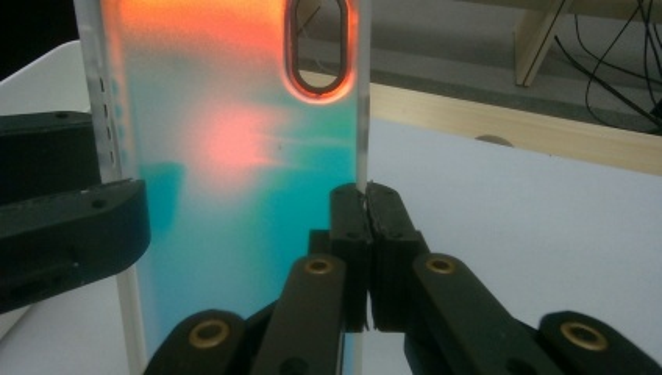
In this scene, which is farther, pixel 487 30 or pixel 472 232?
pixel 487 30

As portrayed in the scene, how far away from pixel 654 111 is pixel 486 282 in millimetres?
1370

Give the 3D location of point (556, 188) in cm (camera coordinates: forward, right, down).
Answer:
(31.9, 21.4, 0.1)

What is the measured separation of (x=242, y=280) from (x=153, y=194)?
32mm

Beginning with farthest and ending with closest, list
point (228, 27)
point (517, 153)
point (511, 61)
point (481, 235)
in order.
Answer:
point (511, 61)
point (517, 153)
point (481, 235)
point (228, 27)

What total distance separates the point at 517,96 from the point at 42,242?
1766 mm

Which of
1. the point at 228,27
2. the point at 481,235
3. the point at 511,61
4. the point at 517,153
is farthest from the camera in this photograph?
the point at 511,61

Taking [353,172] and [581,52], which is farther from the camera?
[581,52]

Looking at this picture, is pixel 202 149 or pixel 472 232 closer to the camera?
pixel 202 149

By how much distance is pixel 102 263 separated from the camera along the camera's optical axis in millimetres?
81

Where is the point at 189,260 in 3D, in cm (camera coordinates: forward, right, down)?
(9.0, -3.8, 1.9)

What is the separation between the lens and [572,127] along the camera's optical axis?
399 mm

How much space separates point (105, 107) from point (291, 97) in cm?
4.4

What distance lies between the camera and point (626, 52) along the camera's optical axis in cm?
166.9

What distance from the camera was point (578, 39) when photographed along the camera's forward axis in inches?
68.47

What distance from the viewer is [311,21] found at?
6.680 feet

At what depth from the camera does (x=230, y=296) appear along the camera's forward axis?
9.3cm

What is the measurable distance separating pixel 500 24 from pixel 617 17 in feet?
2.502

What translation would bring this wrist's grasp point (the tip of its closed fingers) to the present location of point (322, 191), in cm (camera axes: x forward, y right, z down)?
(-2.1, -1.1, -0.5)

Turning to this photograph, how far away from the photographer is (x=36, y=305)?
252 mm

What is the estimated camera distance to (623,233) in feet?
0.941

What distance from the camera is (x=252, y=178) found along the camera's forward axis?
0.088m

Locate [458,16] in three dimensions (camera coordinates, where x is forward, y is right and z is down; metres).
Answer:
(2.040, 0.773, -1.033)

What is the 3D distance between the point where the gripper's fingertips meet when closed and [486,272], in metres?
0.200

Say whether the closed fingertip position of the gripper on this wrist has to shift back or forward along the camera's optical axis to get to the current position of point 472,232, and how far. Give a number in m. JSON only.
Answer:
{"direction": "forward", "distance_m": 0.178}

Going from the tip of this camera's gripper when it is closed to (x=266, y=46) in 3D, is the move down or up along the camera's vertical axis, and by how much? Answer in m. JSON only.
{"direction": "up", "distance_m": 0.041}

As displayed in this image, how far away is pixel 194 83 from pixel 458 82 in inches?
67.55
